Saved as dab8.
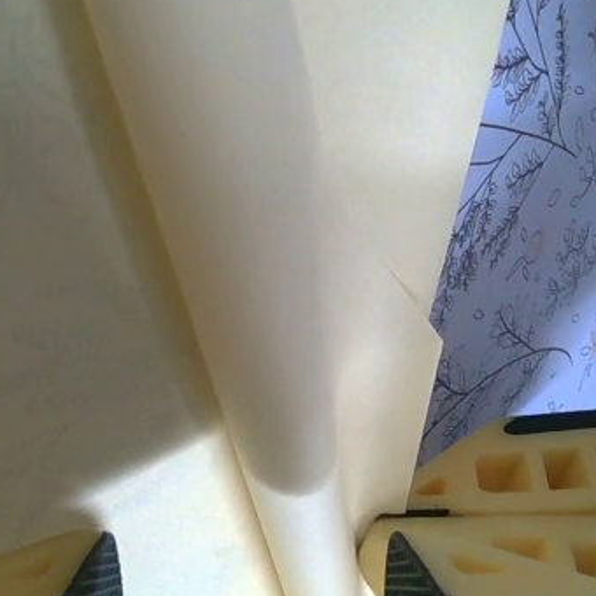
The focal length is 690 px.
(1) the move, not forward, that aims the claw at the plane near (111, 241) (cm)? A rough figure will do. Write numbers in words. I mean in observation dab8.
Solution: Left two centimetres, up four centimetres
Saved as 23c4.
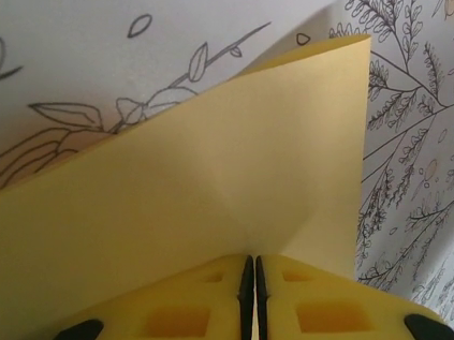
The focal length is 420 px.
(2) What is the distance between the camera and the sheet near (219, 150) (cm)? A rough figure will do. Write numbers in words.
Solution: Seven centimetres
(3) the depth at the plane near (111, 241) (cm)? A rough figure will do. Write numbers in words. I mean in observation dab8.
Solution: Eight centimetres
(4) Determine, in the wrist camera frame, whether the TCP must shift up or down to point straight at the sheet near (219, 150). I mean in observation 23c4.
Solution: Up
